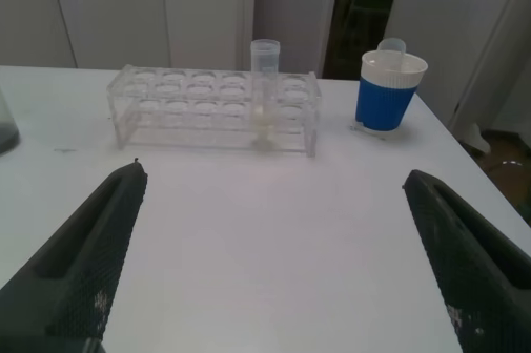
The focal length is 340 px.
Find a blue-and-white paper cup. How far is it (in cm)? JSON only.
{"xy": [392, 68], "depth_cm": 40.6}
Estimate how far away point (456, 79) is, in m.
1.470
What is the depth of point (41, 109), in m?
0.487
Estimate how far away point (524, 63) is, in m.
1.631
